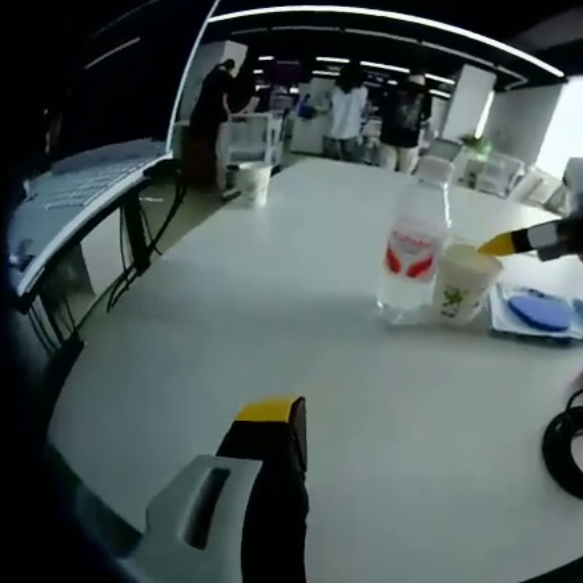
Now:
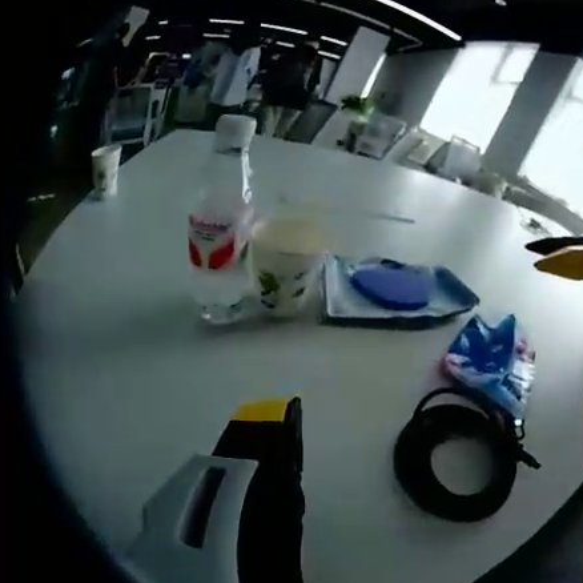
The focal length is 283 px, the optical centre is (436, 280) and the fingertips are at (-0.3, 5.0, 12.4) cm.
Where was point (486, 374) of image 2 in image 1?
out of view
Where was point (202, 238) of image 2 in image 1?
[406, 251]
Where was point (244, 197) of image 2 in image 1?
[447, 223]
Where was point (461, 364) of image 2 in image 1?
out of view
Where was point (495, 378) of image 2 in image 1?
out of view
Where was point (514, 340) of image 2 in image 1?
out of view
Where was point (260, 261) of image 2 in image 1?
[446, 277]
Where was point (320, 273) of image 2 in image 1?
[488, 294]
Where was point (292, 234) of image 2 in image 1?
[478, 259]
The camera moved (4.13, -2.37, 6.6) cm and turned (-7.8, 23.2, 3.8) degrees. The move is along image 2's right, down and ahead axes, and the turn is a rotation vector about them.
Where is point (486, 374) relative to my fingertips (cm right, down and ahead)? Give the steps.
Match in image 1: out of view, so can't triangulate
Depth by eye ≈ 26.2 cm
Right of the camera ≈ 4.8 cm
Down from the camera ≈ 9.2 cm
From the fingertips = (right, down, depth) − fingertips = (4.8, 9.2, 26.2) − (-0.3, 5.0, 12.4) = (5.1, 4.2, 13.8) cm
Would closing now pinch that exact spot? no
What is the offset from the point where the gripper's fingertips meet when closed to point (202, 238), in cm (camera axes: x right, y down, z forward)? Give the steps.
Match in image 1: (406, 251)
Lens distortion: too large to triangulate
Depth by eye ≈ 15.2 cm
Right of the camera ≈ -17.1 cm
Down from the camera ≈ -3.0 cm
From the fingertips = (right, down, depth) − fingertips = (-17.1, -3.0, 15.2) − (-0.3, 5.0, 12.4) = (-16.8, -8.0, 2.8) cm
Would closing now pinch that exact spot? no
